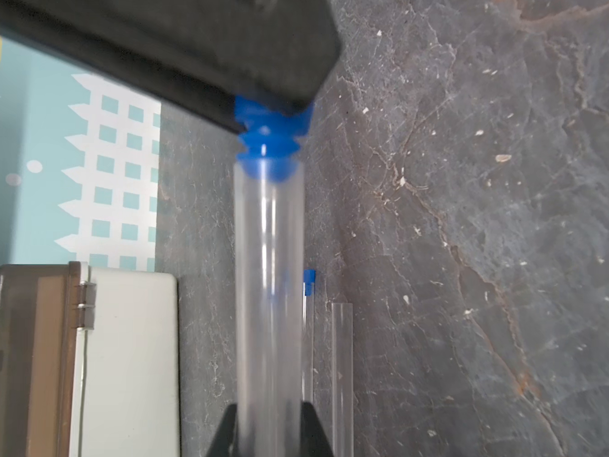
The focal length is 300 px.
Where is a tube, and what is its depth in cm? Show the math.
Location: (262, 410)
Edges: (236, 313), (301, 313)
Size in the image = 301 - 236 = 65 px
Actual size ≈ 1.4 cm
Depth = focal length * actual size / size in the image = 300 * 1.4 / 65 = 6.5 cm
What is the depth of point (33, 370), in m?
0.34
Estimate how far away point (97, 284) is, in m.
0.39
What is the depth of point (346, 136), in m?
0.24
